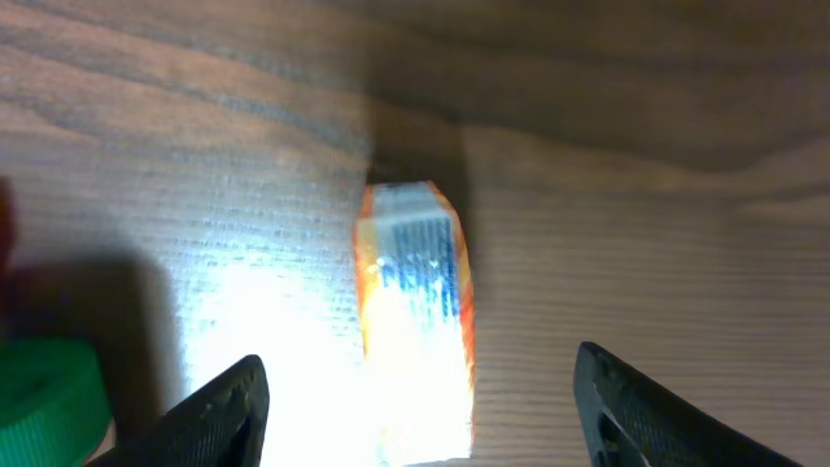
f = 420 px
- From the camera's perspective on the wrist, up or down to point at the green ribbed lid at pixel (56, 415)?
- Down.
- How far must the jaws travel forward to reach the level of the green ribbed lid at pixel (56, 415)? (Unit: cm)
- About 1.3 centimeters.
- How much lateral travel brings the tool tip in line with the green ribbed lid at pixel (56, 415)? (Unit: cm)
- 10.0 centimeters to the left.
